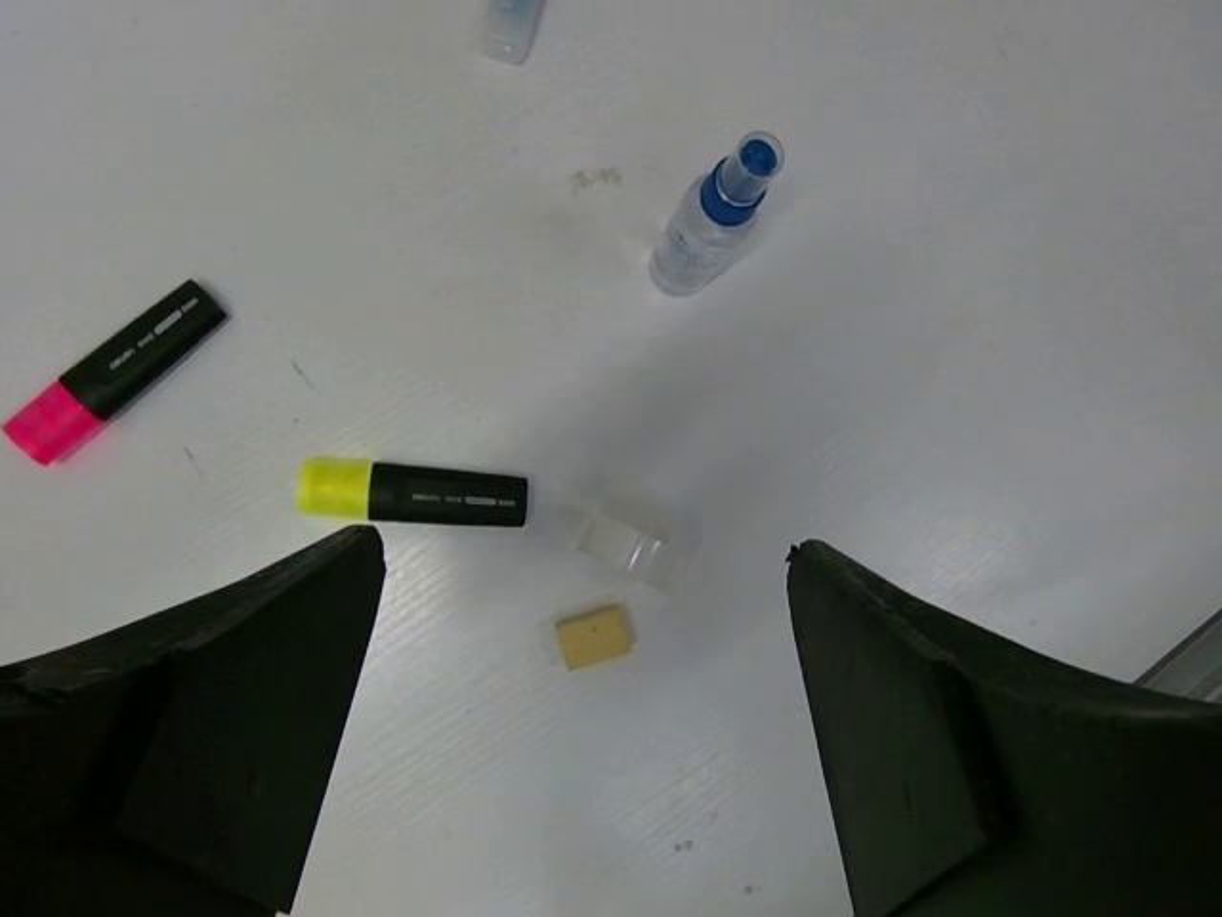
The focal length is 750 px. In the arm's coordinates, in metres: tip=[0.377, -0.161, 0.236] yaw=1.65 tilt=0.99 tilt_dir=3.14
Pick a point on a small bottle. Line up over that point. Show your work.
Small bottle: pixel (715, 218)
Going straight down, the gripper lands at: (543, 543)
Offset right in the picture ~ 0.061 m
Offset up in the picture ~ 0.126 m
Picture right, in the arm's axes = (cos(yaw), sin(yaw)) = (cos(1.65), sin(1.65)) = (-0.079, 0.997)
Picture up, in the arm's axes = (-sin(yaw), cos(yaw)) = (-0.997, -0.079)
Move = offset right * picture right + offset up * picture up = 0.061 * (-0.079, 0.997) + 0.126 * (-0.997, -0.079) = (-0.130, 0.051) m
New position = tip + move = (0.377, -0.161) + (-0.130, 0.051) = (0.247, -0.110) m
Length of the move = sqrt((-0.130)**2 + 0.051**2) = 0.140 m
Lined up already (within 0.02 m)? 0.140 >= 0.02, so no
